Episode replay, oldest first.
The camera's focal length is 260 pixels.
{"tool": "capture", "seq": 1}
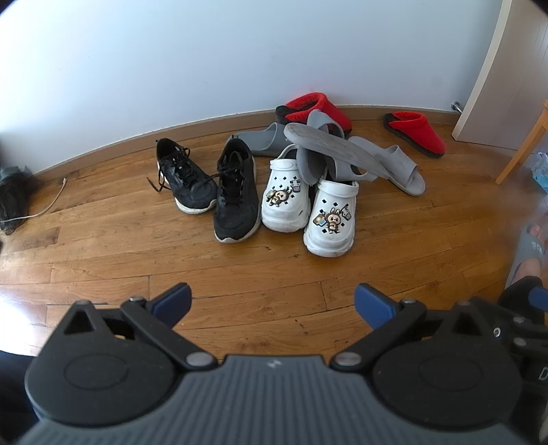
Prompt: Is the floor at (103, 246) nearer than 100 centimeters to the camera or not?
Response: Yes.

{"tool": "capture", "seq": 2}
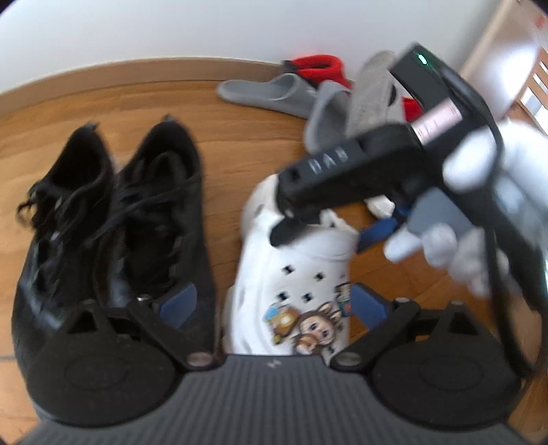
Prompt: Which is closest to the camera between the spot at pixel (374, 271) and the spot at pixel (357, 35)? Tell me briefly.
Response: That's the spot at pixel (374, 271).

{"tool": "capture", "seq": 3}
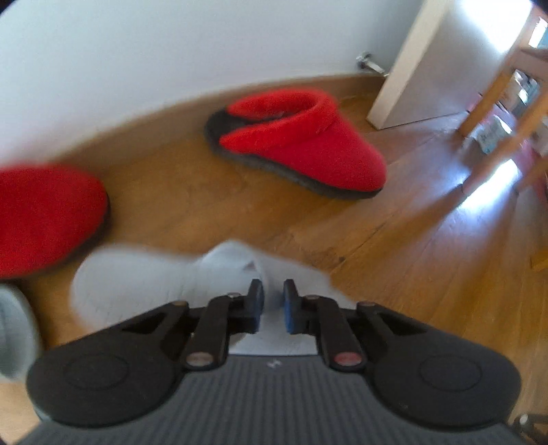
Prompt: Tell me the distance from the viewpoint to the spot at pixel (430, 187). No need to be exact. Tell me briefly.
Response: That's 39 centimeters.

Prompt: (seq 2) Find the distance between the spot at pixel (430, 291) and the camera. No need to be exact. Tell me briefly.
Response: 32 centimeters from the camera.

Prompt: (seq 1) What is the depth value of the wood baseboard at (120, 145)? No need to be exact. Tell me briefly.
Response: Maybe 63 centimeters.

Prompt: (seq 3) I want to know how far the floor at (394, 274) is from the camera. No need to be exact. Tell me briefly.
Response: The floor at (394, 274) sits about 28 centimeters away.

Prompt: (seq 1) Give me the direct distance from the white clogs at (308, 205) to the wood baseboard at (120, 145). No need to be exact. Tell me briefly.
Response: Best guess: 58 centimeters.

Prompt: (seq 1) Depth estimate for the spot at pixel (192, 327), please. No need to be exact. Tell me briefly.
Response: The camera is 43 centimeters from the spot at pixel (192, 327).

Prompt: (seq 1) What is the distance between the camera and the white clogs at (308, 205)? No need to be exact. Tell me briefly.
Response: Roughly 48 centimeters.

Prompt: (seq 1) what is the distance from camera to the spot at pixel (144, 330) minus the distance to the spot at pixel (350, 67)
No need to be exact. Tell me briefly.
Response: My estimate is -47 centimeters.

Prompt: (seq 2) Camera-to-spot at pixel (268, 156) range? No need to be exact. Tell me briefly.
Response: Approximately 39 centimeters.

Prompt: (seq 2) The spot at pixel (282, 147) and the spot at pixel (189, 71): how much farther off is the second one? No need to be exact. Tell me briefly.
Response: Looks like 8 centimeters.

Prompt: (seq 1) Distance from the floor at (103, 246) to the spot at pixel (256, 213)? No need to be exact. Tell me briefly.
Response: Roughly 39 centimeters in a straight line.

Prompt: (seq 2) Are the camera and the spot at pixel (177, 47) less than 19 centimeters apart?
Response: No.

